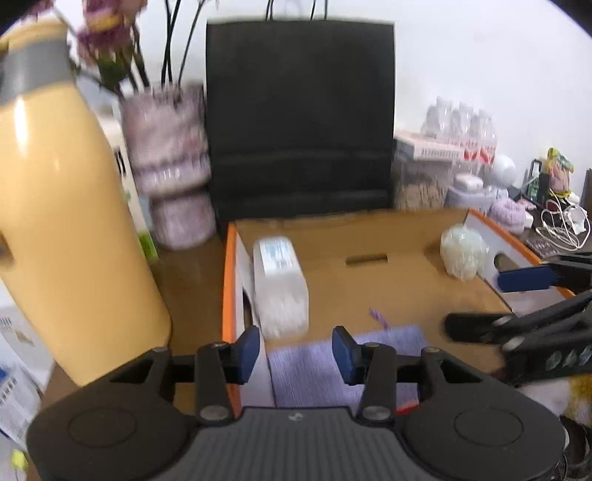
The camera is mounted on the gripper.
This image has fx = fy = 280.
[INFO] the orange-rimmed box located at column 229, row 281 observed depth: 21 cm
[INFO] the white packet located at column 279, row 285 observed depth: 22 cm
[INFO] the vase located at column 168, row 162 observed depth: 31 cm
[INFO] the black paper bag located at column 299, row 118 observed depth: 32 cm
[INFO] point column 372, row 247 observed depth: 33 cm
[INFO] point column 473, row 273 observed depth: 28 cm
